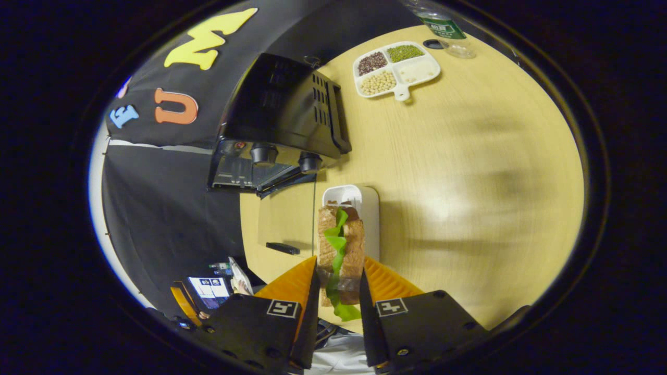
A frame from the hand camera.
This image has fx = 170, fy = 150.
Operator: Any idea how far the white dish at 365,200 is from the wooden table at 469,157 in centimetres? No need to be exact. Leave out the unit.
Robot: 15
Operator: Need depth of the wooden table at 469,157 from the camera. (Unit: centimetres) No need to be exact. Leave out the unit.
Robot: 15
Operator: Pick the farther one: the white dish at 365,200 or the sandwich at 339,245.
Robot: white dish
